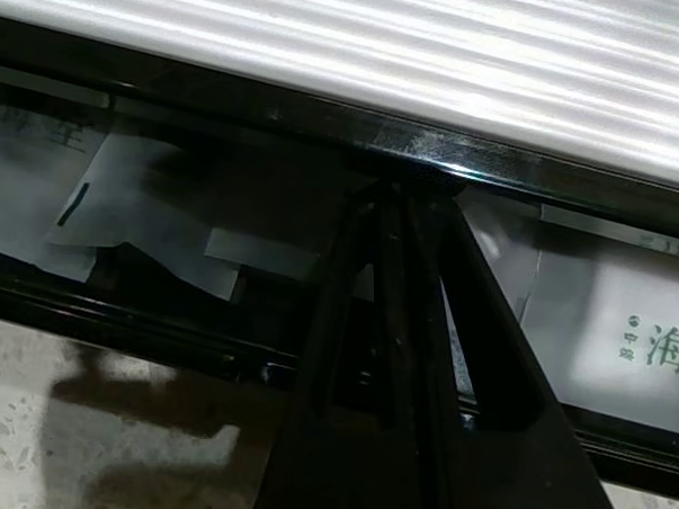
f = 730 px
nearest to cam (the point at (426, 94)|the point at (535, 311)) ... point at (426, 94)
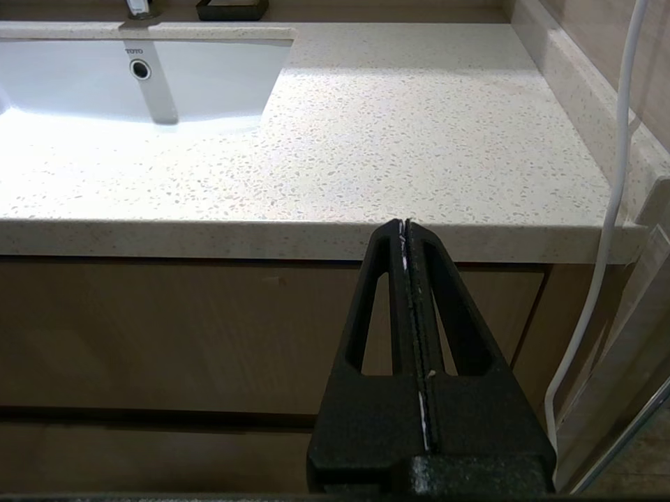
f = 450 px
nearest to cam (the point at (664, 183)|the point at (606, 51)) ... point at (664, 183)
